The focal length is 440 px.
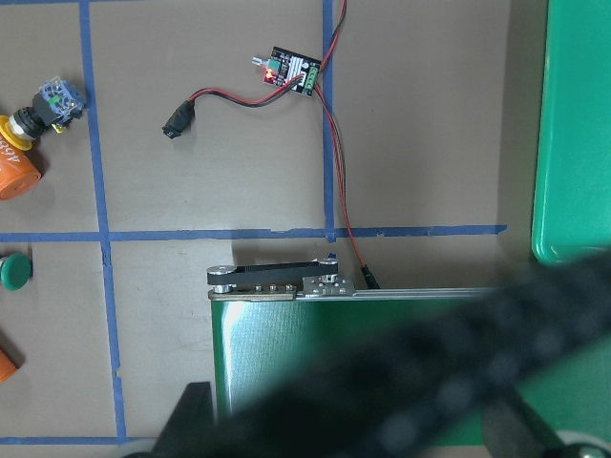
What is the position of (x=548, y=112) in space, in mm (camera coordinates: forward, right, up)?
(424, 230, 114)

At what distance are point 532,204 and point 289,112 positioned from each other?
0.268 meters

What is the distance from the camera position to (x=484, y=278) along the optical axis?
0.473 m

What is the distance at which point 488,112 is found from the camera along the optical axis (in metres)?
0.446

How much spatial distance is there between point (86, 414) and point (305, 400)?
1.596 feet

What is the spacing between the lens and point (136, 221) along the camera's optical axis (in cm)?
46.8

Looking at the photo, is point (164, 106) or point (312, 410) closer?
point (312, 410)

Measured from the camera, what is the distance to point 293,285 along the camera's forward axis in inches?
18.09

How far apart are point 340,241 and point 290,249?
0.175 ft

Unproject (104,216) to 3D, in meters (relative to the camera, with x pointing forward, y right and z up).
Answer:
(0.468, -0.215, 0.016)

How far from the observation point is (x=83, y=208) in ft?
1.534

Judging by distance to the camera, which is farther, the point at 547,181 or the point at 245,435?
the point at 547,181

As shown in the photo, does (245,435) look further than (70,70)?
No

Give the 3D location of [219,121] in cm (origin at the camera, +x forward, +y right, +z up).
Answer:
(45.0, -9.0, 11.1)

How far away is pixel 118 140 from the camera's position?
45.6 centimetres

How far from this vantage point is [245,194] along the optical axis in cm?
46.2

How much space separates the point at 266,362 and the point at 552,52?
0.400m

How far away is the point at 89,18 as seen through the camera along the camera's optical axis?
43.7 centimetres

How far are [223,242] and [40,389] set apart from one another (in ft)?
0.898

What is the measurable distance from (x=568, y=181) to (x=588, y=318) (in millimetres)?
361

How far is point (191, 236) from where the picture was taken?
0.470 metres
